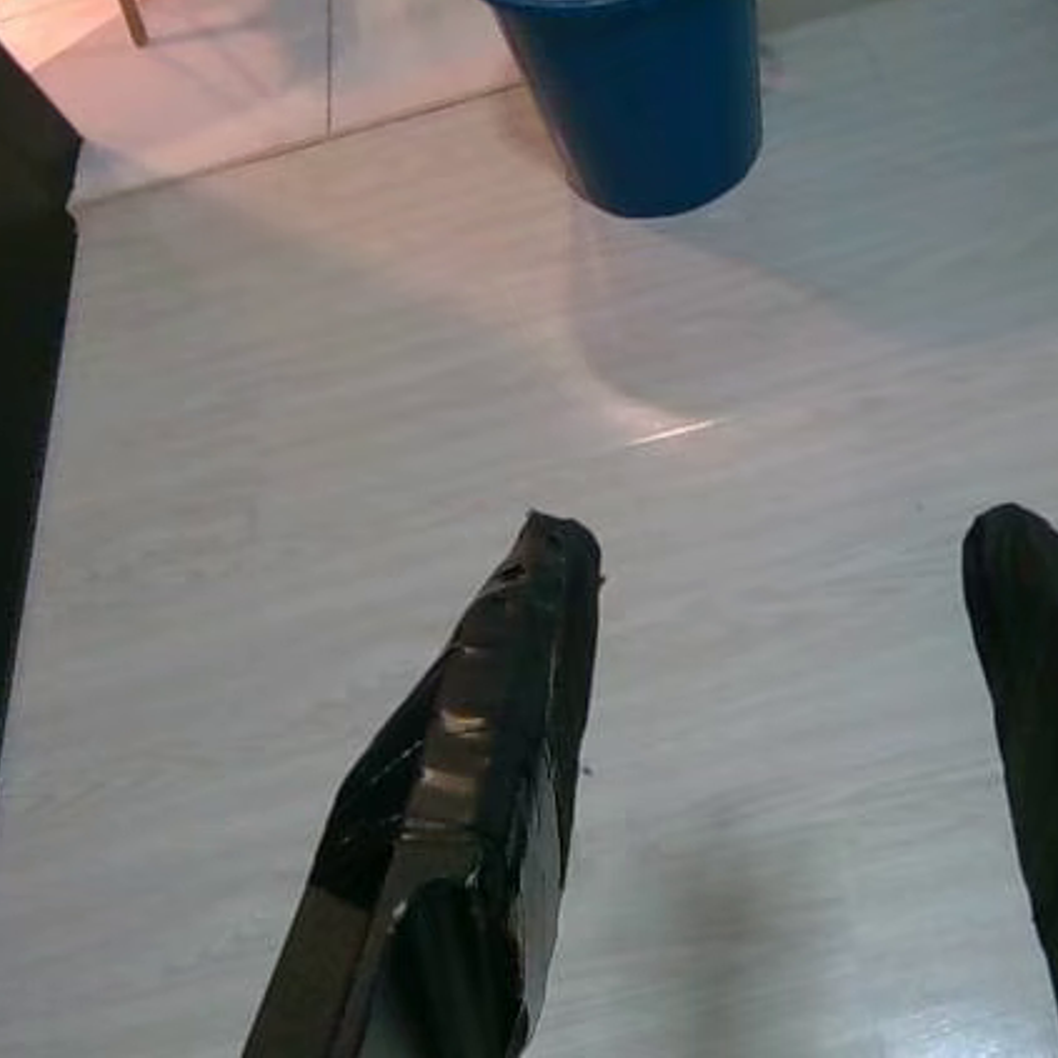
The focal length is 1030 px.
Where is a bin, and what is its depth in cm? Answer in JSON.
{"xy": [629, 31], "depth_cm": 88.3}
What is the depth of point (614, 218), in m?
1.11
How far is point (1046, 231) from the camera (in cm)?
98.6
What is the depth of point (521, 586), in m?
0.09
